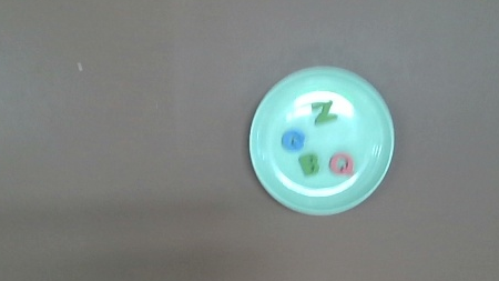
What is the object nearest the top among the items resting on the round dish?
It is a green letter Z.
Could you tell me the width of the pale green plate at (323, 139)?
Around 20.0 centimeters across.
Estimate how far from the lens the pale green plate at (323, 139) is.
It's 60.5 centimeters away.
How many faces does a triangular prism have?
A triangular prism has five faces.
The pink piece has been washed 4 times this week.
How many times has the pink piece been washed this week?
4 times.
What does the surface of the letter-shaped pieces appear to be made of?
They appear to be made of plastic or foam.
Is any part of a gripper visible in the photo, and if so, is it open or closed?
No gripper is visible.
